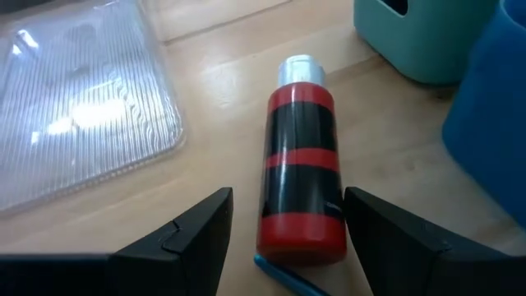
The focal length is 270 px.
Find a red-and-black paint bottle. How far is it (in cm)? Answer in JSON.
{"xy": [301, 168], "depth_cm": 9.8}
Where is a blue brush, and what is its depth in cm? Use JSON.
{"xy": [283, 278], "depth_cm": 10.7}
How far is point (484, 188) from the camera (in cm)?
11.9
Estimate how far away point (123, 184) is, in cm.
14.0
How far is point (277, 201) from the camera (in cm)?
9.4
